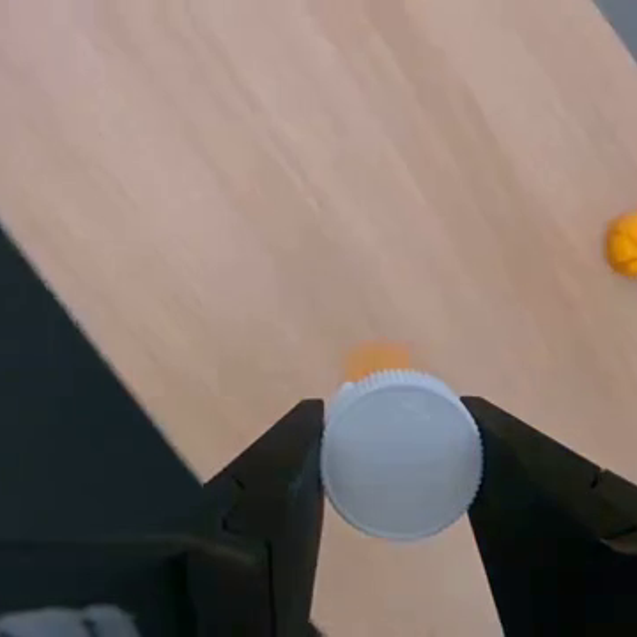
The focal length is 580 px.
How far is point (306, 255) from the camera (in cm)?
17.9
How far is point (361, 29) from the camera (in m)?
0.18
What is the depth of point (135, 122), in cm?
17.4
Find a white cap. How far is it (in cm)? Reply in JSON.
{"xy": [399, 453], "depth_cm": 9.0}
